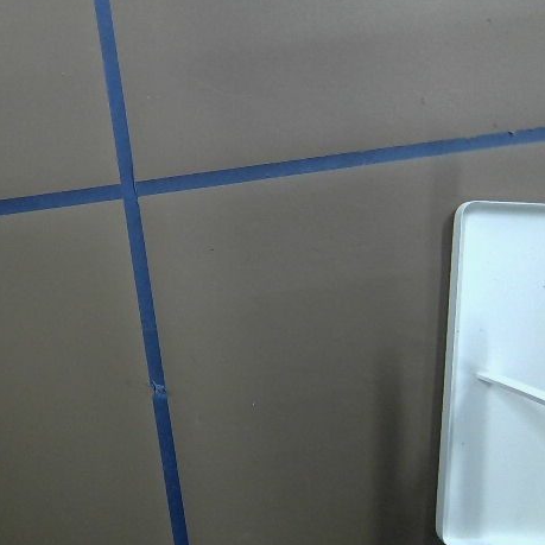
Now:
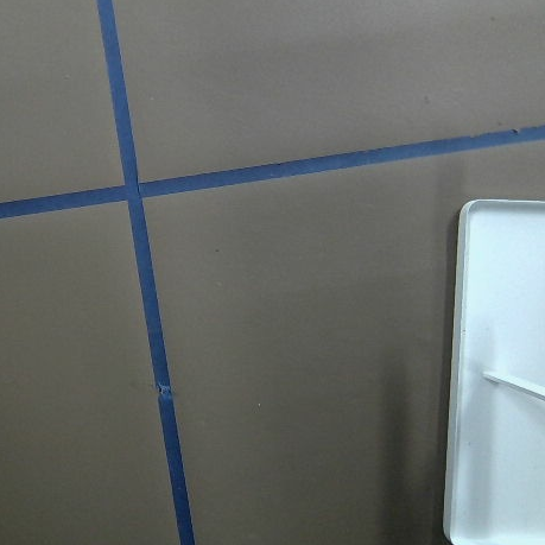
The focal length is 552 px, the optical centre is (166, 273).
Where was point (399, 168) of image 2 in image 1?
[395, 168]
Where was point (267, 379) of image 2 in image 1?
[262, 378]
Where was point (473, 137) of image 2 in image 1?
[468, 138]
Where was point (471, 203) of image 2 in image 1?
[467, 204]
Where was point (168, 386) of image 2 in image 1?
[162, 385]
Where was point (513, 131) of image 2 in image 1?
[509, 133]
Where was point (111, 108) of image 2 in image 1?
[107, 106]
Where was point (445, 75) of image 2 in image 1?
[442, 76]
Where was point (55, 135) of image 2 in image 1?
[51, 133]
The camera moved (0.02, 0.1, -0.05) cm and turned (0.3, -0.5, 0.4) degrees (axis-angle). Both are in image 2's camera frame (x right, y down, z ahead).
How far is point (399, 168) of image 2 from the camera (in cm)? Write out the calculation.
Same point in image 1: (395, 168)
Lens distortion: small
Corrected for the turn = (395, 168) rotated by (-0.3, 0.5, -0.4) degrees = (400, 169)
Shift in x = 400 - 399 = 1 px, too small to triangulate
Depth by eye ≈ 37.3 cm
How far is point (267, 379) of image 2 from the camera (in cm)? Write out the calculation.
Same point in image 1: (262, 378)
Lens distortion: small
Corrected for the turn = (262, 378) rotated by (-0.3, 0.5, -0.4) degrees = (268, 380)
Shift in x = 268 - 267 = 1 px, too small to triangulate
Depth by eye ≈ 37.4 cm
